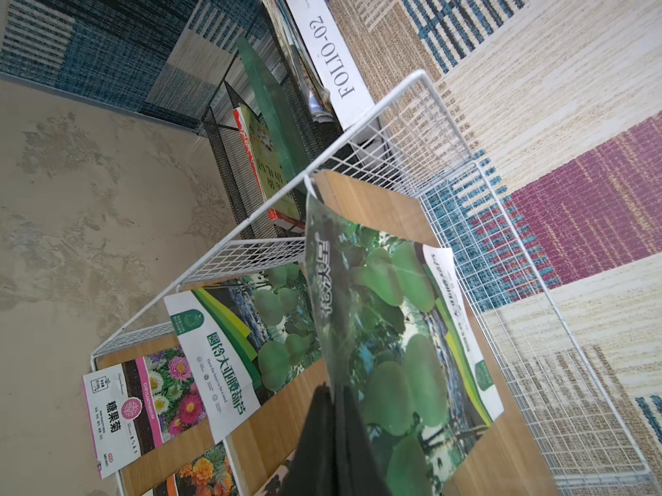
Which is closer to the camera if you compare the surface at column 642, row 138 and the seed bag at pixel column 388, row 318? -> the seed bag at pixel column 388, row 318
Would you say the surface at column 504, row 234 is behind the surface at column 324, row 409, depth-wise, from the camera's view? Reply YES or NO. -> YES
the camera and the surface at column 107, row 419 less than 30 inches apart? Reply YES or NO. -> YES
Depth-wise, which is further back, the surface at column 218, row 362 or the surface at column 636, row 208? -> the surface at column 636, row 208
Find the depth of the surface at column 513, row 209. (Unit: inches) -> 15.6 inches
